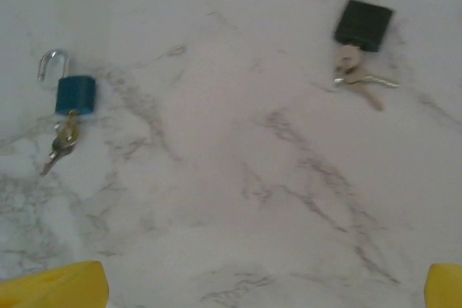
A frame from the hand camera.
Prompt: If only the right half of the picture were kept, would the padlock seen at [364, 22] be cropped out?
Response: no

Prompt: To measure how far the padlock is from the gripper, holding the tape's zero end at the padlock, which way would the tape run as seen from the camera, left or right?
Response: left

